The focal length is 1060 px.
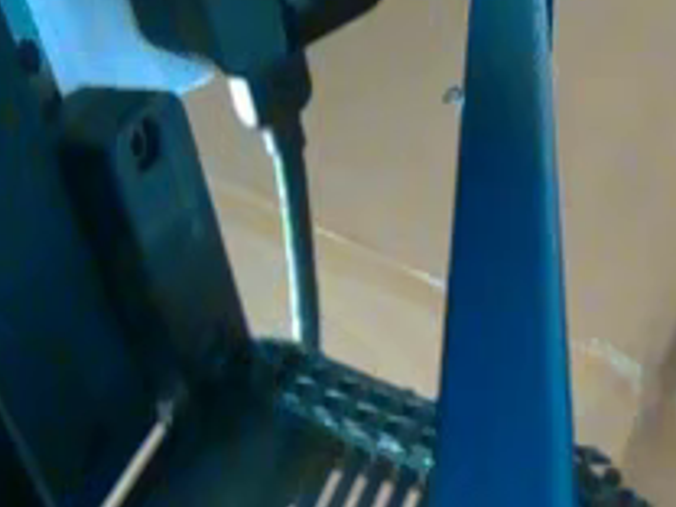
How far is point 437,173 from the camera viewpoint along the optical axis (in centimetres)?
80.6

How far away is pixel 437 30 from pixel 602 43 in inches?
5.51

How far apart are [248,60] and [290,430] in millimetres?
65

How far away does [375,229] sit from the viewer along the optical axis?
0.808 metres

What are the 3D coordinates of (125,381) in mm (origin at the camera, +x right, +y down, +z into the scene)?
(-32, 20, 175)

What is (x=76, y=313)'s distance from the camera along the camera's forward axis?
6.39 inches

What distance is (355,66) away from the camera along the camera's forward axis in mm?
805

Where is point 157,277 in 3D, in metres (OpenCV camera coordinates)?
(-0.026, 0.004, 0.167)

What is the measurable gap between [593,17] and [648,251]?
0.641ft

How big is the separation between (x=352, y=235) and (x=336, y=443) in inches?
25.09

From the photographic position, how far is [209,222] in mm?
178

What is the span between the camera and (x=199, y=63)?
191 mm

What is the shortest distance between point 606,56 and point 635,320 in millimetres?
214

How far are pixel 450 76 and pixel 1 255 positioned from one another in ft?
2.245

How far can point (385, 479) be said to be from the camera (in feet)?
0.543

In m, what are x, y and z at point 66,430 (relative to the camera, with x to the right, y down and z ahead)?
(-0.038, 0.025, 0.162)

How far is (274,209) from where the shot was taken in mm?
791

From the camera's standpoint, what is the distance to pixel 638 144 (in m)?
0.829
